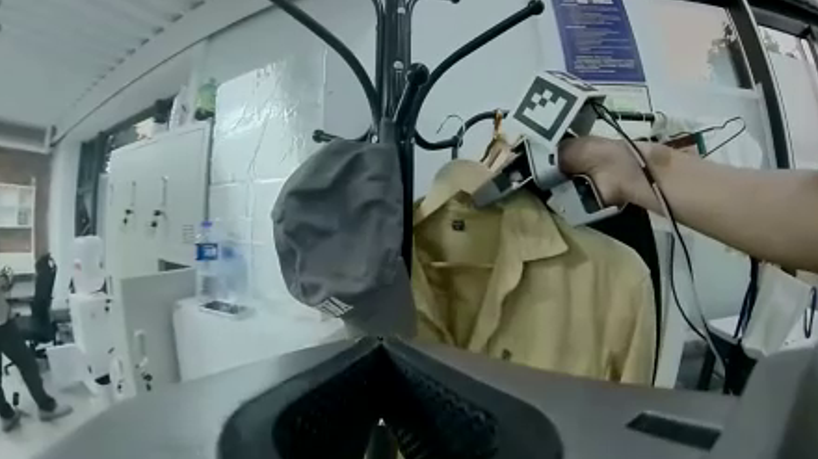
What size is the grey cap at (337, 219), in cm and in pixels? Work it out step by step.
Physical size ~ 19.8 cm
Endpoints: (332, 140), (345, 316)
Size in the image = sqrt((345 - 332)**2 + (316 - 140)**2) = 176 px
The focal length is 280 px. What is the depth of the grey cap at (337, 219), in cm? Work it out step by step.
Distance from the camera = focal length * physical size / size in the image = 280 * 19.8 / 176 = 31.5 cm
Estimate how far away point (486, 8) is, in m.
0.937
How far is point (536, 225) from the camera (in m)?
0.308
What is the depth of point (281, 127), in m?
0.694
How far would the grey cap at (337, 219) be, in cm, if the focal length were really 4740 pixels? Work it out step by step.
Distance from the camera = focal length * physical size / size in the image = 4740 * 19.8 / 176 = 533.2 cm
